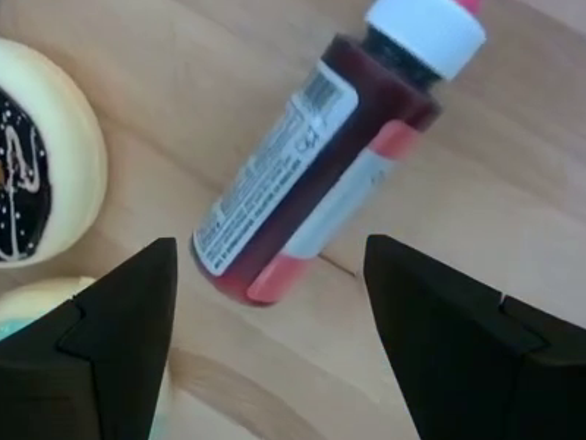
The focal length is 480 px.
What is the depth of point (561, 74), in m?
0.126
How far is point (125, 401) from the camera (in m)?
0.071
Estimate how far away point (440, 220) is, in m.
0.146
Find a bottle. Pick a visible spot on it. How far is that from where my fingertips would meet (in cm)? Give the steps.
Where the fingertips would meet: at (282, 262), depth ≈ 10.9 cm
Bottle: at (364, 109), depth ≈ 11.4 cm
Ahead = object depth − fingertip depth = 11.4 − 10.9 = 0.5 cm
Right of the fingertips ≈ 2.0 cm
Down from the fingertips ≈ -3.6 cm
Distance = √(ahead² + right² + down²) = √(0.5² + 2.0² + (-3.6)²) = 4.1 cm
